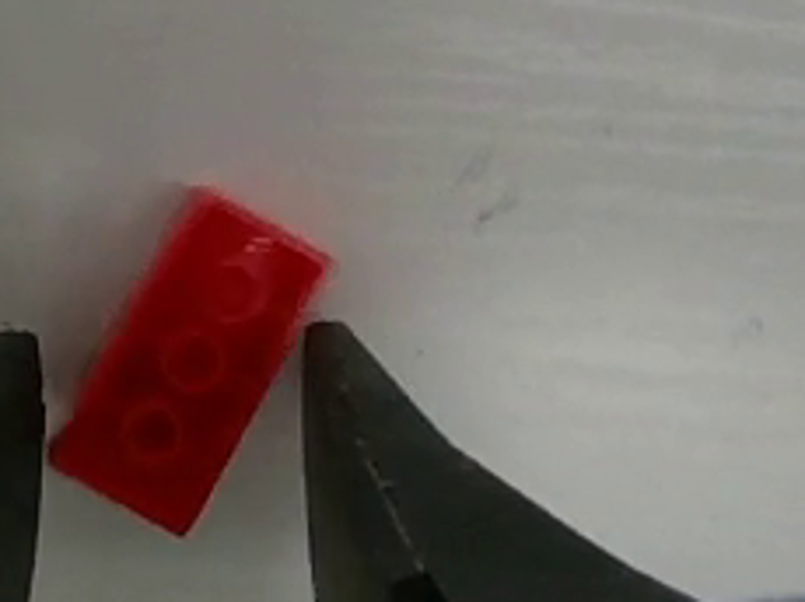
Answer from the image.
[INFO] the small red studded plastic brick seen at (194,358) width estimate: 1.7 centimetres
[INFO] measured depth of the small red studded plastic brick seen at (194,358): 14.2 centimetres
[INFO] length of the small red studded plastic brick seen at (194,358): 3.3 centimetres
